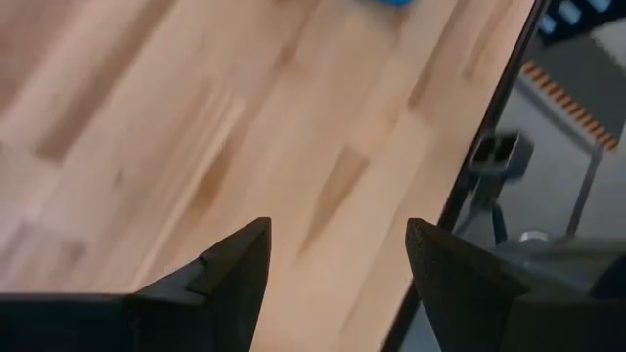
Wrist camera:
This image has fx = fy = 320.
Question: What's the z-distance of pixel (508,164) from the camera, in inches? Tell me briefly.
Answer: In camera coordinates, pixel (508,164) has a depth of 11.8 in.

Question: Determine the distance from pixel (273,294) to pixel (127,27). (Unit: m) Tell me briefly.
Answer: As the crow flies, pixel (273,294) to pixel (127,27) is 0.242 m.

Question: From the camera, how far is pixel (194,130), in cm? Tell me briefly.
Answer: From the viewpoint of this photo, pixel (194,130) is 25.3 cm away.

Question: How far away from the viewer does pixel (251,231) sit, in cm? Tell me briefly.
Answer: In this image, the depth of pixel (251,231) is roughly 9.2 cm.

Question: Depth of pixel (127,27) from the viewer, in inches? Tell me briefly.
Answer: The distance between the lens and pixel (127,27) is 9.3 in.

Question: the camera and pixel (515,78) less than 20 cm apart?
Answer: no

